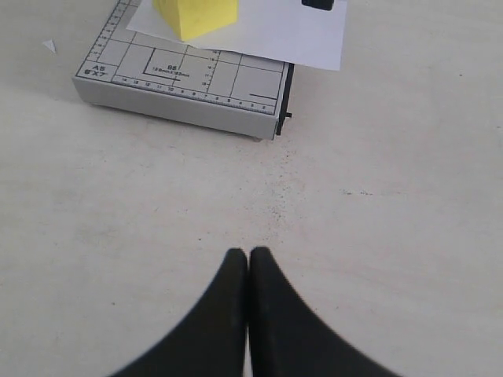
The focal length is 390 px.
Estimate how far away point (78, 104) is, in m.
0.363
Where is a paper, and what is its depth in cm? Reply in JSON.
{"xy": [284, 31], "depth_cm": 37.6}
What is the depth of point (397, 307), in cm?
28.6
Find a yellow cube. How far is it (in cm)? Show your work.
Pixel: (196, 15)
Endpoints: (165, 20), (236, 20)
Apparent size = 236 - 165 = 71 px
Actual size ≈ 6.8 cm
Distance = focal length * actual size / apparent size = 390 * 6.8 / 71 = 37.4 cm
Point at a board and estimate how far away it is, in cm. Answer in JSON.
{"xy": [181, 86], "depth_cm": 33.3}
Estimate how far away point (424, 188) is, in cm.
34.2
